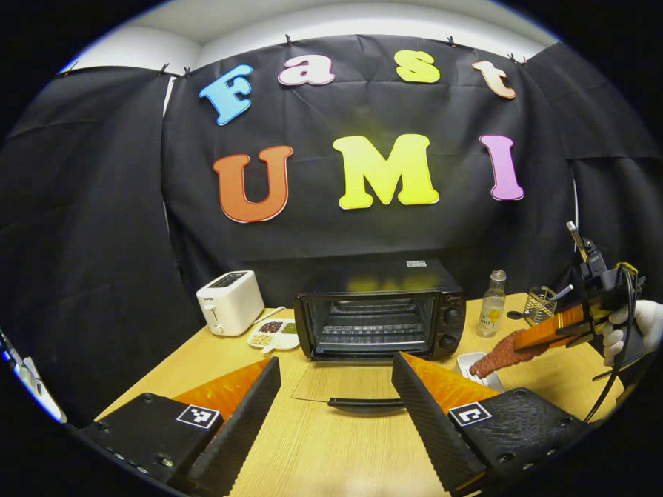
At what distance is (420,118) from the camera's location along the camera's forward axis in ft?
2.170

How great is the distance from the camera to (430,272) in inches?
18.47

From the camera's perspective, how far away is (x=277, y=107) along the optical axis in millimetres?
715

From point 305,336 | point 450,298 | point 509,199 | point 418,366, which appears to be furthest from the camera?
point 509,199

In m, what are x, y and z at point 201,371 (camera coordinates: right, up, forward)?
(-0.306, -0.318, 0.416)

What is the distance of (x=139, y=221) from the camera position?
62.2 centimetres

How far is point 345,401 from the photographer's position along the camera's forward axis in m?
0.306

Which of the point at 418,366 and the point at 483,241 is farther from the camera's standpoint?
the point at 483,241

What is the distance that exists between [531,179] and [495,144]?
8.02 inches

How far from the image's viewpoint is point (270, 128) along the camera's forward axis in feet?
2.402

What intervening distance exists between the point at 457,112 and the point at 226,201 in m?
0.903

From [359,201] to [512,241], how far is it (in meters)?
0.581

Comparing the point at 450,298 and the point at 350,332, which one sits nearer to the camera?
the point at 450,298

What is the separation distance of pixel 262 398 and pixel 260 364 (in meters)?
0.028

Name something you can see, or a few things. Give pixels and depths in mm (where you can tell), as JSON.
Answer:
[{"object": "food", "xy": [495, 355]}, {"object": "electric oven", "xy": [381, 313], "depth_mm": 565}, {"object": "white toaster", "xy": [229, 302], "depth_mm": 553}, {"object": "bench", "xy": [340, 461]}, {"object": "clear bottle", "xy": [492, 304]}, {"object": "dark handle", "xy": [366, 404], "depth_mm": 299}]

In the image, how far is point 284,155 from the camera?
0.741m

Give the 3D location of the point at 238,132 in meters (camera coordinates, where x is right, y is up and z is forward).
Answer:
(-0.348, 0.493, 0.736)

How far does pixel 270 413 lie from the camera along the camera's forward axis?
30.6cm
